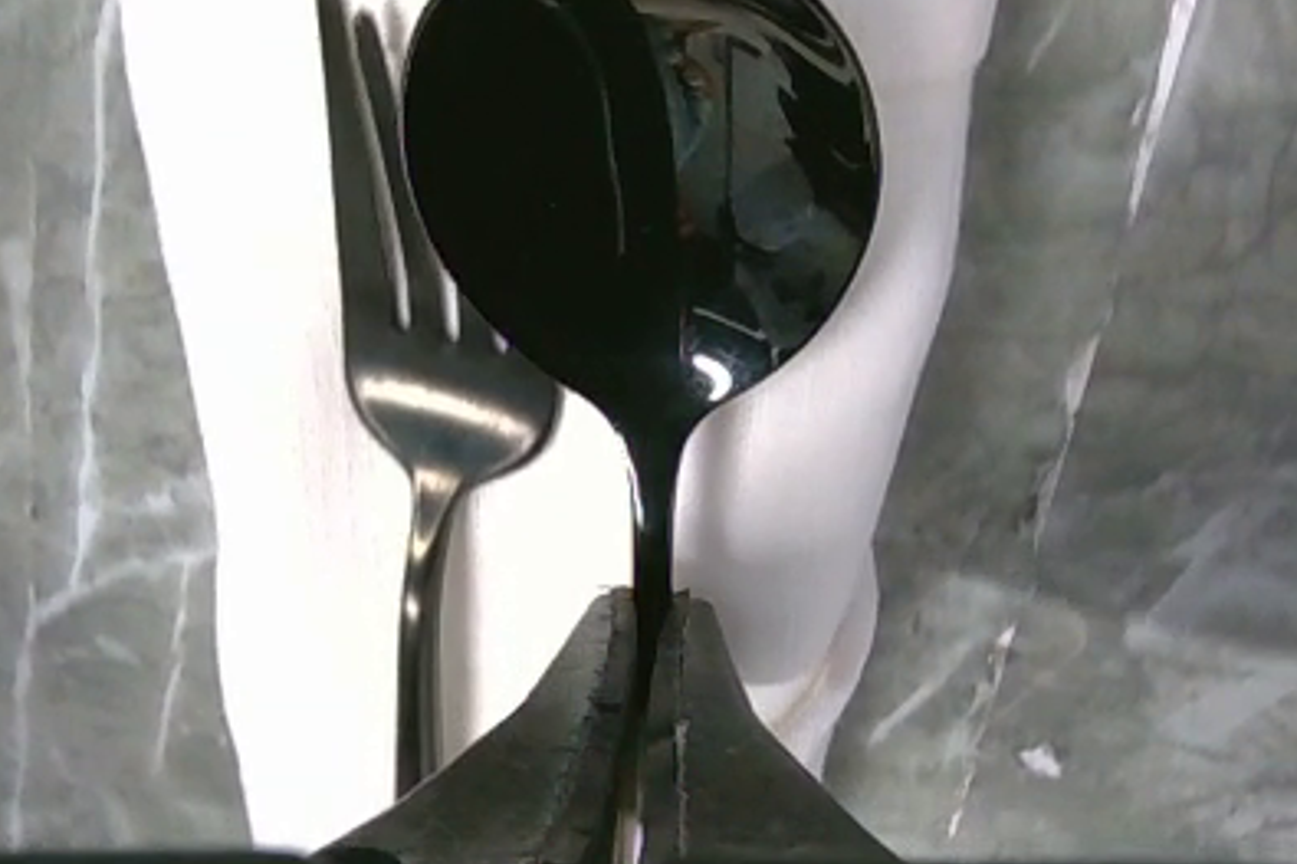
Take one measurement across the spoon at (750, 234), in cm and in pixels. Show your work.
True size: about 3.7 cm
Edge pixels: (511, 342), (879, 176)
Apparent size = sqrt((879 - 511)^2 + (342 - 176)^2) = 404 px
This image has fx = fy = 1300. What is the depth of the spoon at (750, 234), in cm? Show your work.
Depth = focal length * true size / apparent size = 1300 * 3.7 / 404 = 11.9 cm
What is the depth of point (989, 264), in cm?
13.7
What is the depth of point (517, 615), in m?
0.166
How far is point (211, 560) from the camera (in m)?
0.205
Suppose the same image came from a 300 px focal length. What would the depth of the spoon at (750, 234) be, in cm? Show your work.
Depth = focal length * true size / apparent size = 300 * 3.7 / 404 = 2.7 cm
